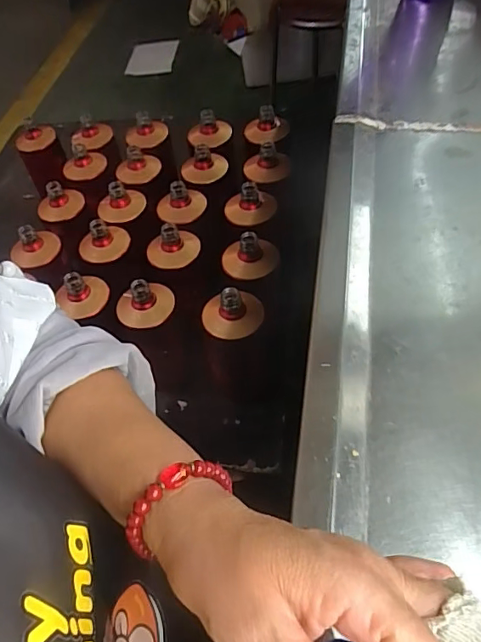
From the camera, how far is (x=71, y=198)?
0.826 m

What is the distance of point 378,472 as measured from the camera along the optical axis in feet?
1.050

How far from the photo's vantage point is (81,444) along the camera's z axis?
249mm

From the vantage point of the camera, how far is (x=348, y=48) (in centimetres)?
64.9

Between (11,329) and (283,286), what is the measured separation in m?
0.662

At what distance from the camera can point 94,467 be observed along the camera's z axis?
0.239 m

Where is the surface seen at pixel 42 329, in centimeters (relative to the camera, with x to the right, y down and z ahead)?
(-13.0, 0.7, 30.3)

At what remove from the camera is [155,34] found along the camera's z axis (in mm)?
2234

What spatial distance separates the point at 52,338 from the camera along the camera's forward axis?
0.299 m

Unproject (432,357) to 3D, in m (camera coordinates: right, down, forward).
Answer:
(0.269, 0.058, 0.736)

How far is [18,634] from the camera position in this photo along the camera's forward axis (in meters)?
0.154

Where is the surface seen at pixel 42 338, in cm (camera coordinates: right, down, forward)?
(-12.7, 1.3, 29.7)

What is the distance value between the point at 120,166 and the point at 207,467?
739 mm

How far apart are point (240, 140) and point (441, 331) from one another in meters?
0.484

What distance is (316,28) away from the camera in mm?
1489
